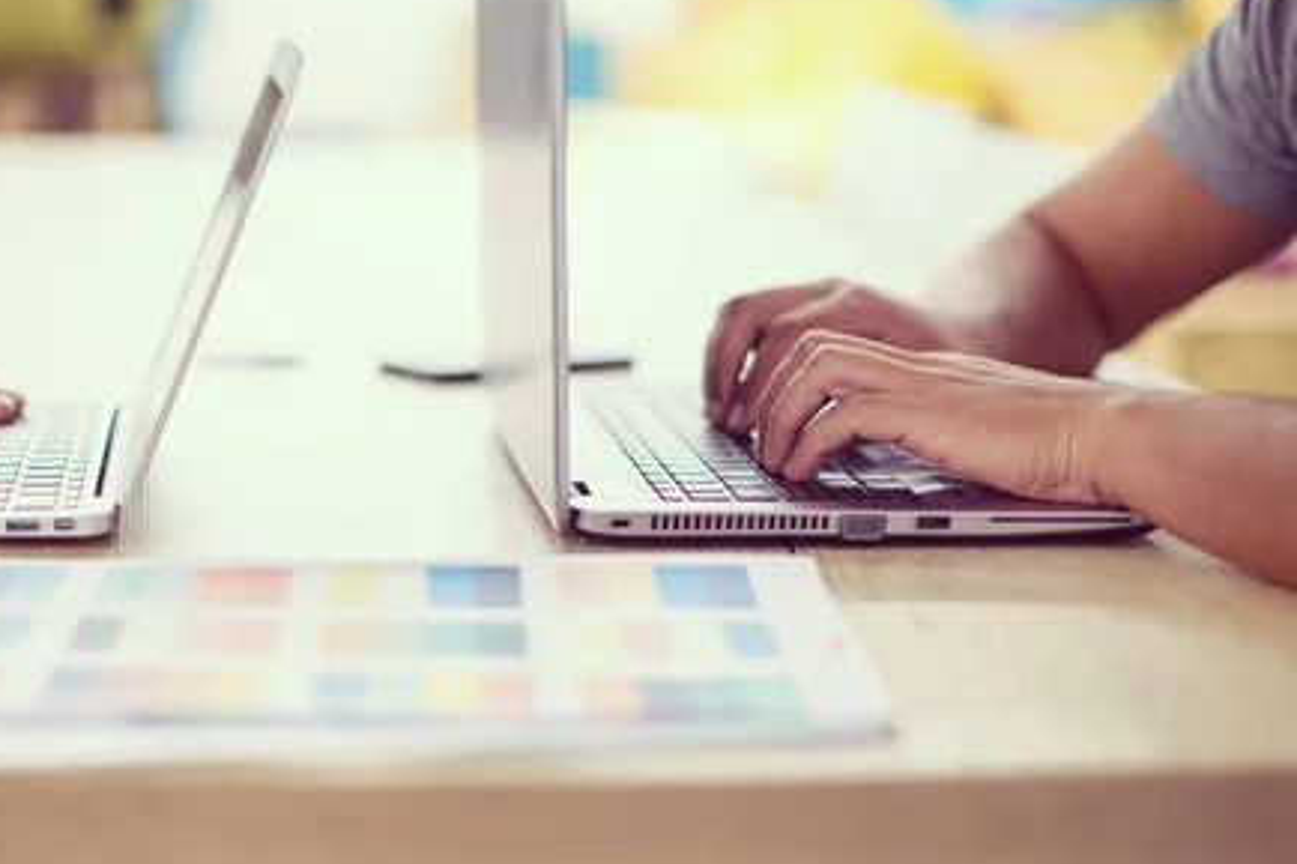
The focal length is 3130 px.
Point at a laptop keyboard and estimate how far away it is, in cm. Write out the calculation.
Location: (739, 473)
Edge pixels: (602, 423), (1005, 494)
Apparent span = sqrt((1005 - 602)^2 + (494 - 423)^2) = 409 px
True span ≈ 16.4 cm
Depth = focal length * true span / apparent span = 3130 * 16.4 / 409 = 125.5 cm
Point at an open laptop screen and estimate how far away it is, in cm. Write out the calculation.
Location: (207, 270)
Edge pixels: (129, 491), (297, 49)
Apparent span = sqrt((297 - 129)^2 + (491 - 49)^2) = 473 px
True span ≈ 18.7 cm
Depth = focal length * true span / apparent span = 3130 * 18.7 / 473 = 123.7 cm
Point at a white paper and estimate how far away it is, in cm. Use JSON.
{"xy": [291, 656], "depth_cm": 102.5}
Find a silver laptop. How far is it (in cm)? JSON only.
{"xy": [49, 437], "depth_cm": 131.6}
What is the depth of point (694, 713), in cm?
98.3
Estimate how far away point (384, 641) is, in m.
1.039
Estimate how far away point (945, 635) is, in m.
1.063
